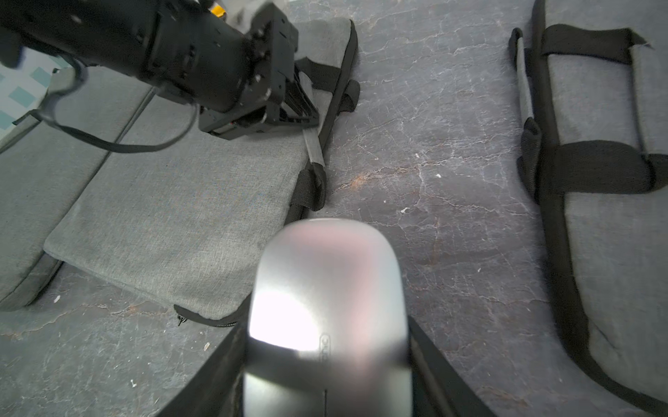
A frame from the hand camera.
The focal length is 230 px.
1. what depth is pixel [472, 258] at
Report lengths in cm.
About 19.2 cm.
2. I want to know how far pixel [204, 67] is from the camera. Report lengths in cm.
About 15.8 cm.
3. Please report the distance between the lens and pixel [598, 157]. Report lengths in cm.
About 16.6 cm.
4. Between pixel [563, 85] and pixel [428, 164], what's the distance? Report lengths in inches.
About 5.1 in.
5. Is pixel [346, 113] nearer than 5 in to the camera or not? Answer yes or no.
No.
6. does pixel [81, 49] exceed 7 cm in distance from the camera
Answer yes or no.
Yes.
